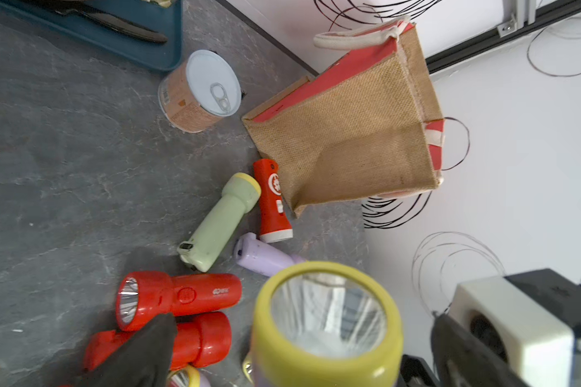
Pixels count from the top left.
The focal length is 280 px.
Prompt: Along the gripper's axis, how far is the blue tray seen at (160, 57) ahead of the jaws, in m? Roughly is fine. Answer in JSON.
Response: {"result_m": 0.30}

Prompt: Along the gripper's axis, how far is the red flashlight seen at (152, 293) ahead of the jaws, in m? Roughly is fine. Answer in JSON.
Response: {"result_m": 0.10}

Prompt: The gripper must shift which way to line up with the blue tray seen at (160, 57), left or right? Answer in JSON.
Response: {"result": "left"}

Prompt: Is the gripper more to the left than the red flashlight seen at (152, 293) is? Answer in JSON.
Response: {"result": false}

